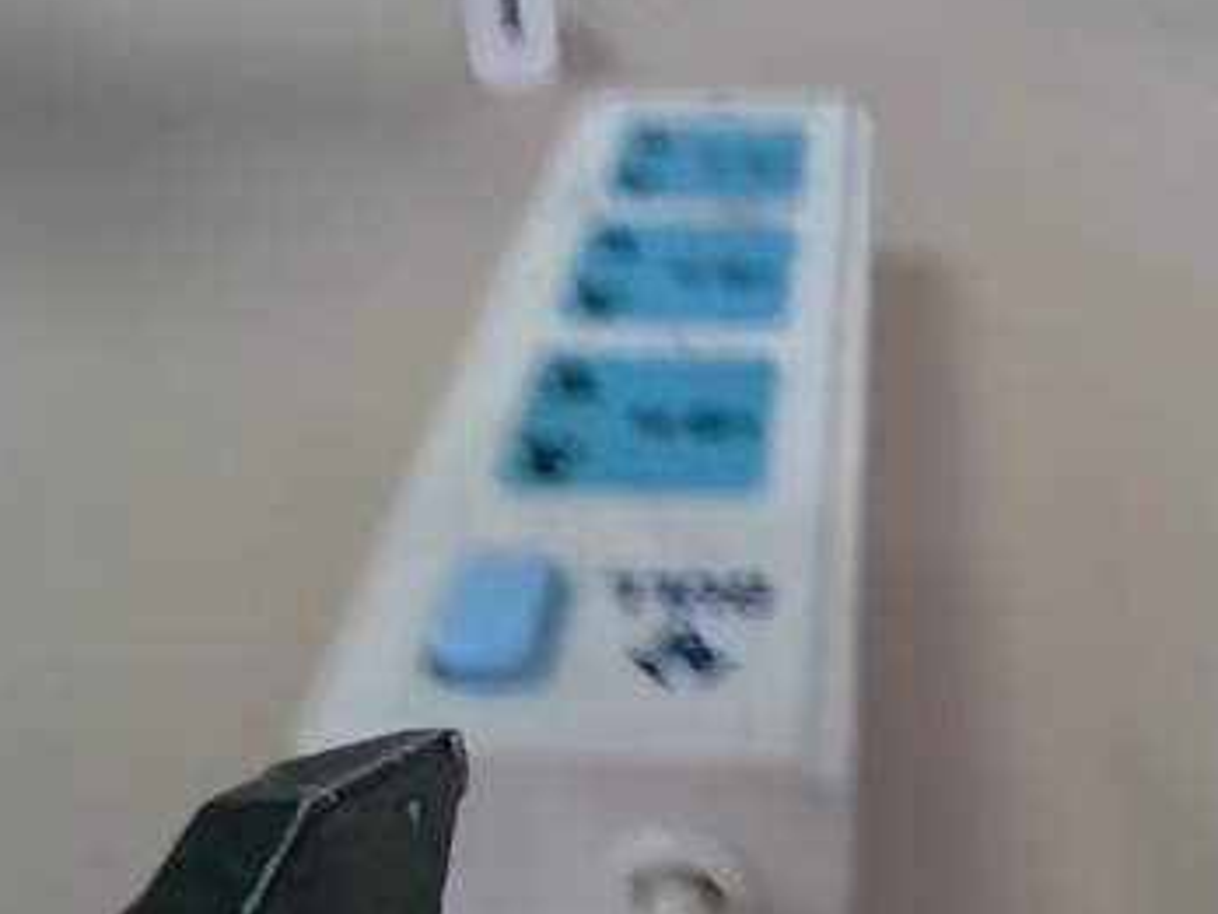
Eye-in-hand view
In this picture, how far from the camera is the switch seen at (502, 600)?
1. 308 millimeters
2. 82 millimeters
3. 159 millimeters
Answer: 3
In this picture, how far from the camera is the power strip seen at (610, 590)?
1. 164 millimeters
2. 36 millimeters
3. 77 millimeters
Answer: 1
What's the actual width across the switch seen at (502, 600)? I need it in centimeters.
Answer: 1.4 centimeters
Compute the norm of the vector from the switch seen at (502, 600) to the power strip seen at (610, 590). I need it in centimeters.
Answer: 1.3 centimeters
